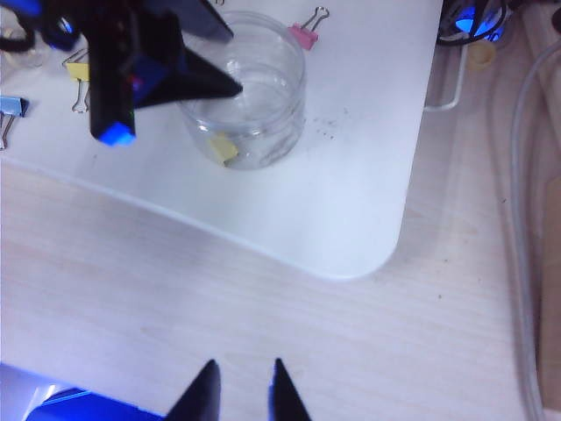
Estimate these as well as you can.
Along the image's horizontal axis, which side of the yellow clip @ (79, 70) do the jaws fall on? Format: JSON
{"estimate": "right"}
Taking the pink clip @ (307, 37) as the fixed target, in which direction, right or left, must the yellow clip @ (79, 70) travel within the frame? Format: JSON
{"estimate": "right"}
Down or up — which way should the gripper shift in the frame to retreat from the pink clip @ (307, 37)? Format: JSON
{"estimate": "down"}
